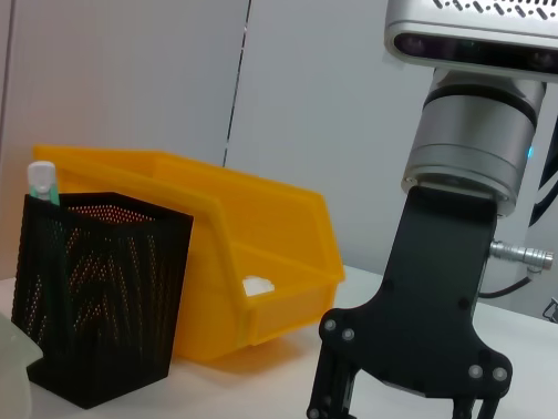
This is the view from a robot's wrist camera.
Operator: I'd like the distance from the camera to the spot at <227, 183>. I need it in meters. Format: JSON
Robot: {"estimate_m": 0.581}
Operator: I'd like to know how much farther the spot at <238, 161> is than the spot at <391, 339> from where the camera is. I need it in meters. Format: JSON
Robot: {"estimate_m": 0.628}
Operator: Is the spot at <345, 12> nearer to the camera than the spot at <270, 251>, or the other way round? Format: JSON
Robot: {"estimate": "spot at <270, 251>"}
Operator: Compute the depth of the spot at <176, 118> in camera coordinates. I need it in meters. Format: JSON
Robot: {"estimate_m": 0.763}
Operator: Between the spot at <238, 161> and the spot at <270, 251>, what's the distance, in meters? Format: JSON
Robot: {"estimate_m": 0.353}
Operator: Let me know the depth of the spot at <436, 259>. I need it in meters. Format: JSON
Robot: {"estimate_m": 0.272}
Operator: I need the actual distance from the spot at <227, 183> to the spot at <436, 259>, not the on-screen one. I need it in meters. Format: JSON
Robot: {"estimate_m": 0.331}
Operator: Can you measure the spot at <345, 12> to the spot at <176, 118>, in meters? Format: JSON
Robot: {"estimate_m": 0.252}
